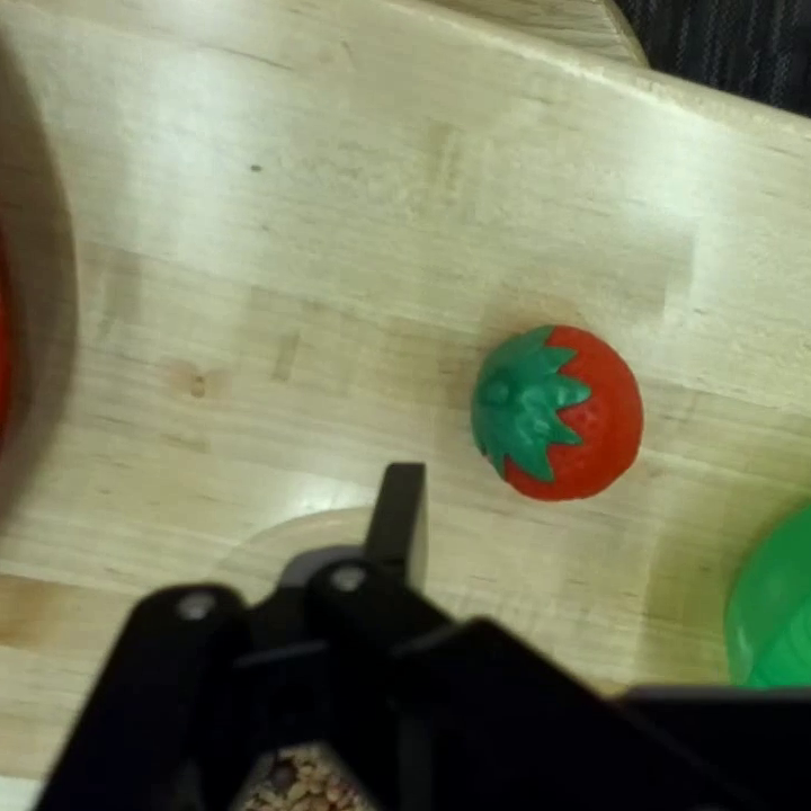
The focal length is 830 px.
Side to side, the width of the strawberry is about 4.1 cm.
